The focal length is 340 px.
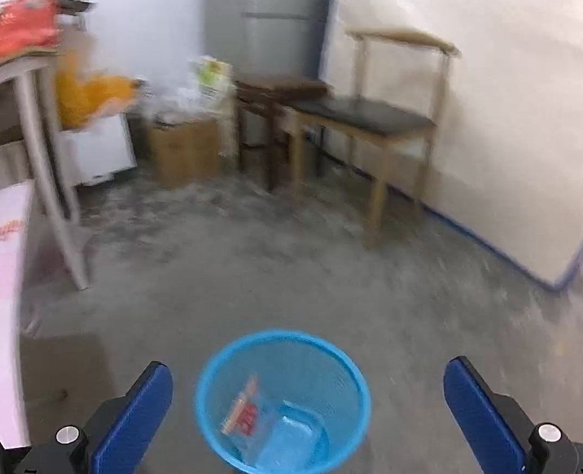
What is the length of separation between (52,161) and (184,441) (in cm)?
140.1

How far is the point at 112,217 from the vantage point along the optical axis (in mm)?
1254

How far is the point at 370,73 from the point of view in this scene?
54.45 inches

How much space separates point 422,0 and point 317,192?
966 mm

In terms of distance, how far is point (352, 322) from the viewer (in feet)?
2.750

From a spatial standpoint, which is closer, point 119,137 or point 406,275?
point 406,275

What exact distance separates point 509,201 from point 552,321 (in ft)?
1.473

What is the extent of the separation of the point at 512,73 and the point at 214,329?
1245 mm

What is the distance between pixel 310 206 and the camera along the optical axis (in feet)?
4.361

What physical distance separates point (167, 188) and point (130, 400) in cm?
148.5

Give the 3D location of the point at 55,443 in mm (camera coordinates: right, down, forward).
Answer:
(-59, 47, 55)

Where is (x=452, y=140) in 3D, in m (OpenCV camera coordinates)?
(0.610, -0.382, 1.153)

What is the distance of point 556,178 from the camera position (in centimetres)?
85.5

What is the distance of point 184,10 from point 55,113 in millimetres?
1185

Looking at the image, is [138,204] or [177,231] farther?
[138,204]

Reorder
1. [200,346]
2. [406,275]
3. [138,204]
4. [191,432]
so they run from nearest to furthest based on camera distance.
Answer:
[191,432]
[200,346]
[406,275]
[138,204]

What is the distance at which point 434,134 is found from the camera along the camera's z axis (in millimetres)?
1122

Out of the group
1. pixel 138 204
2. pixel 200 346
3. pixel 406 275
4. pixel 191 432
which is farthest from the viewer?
pixel 138 204

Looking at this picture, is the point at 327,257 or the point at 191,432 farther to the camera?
the point at 327,257

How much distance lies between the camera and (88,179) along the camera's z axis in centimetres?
139.8

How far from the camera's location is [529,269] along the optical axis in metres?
1.009

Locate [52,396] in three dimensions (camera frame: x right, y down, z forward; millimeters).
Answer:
(-582, 360, 588)

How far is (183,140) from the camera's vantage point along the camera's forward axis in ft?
4.480
